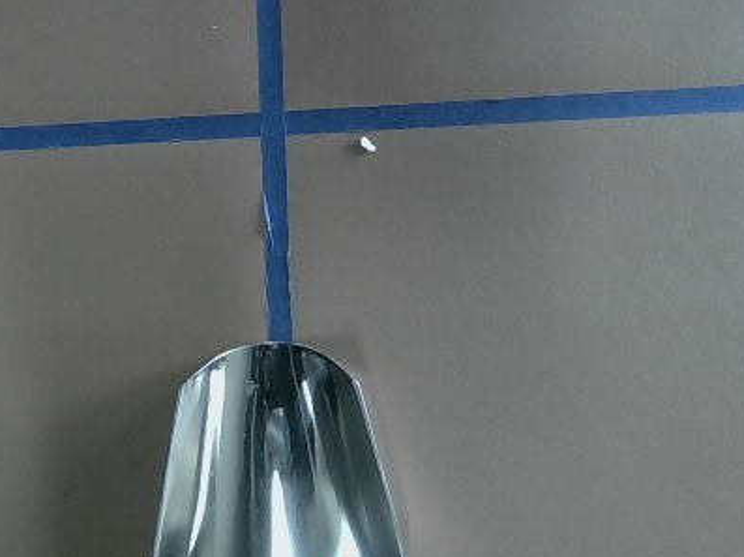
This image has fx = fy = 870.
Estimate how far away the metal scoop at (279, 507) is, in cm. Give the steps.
Physical size ≈ 8.7 cm
Edges: (162, 507), (390, 507)
Size in the image = 390 - 162 = 228 px
Distance = focal length × physical size / size in the image = 870 × 8.7 / 228 = 33.2 cm
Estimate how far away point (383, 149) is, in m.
0.351
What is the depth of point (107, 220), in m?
0.363
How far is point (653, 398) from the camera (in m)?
0.338
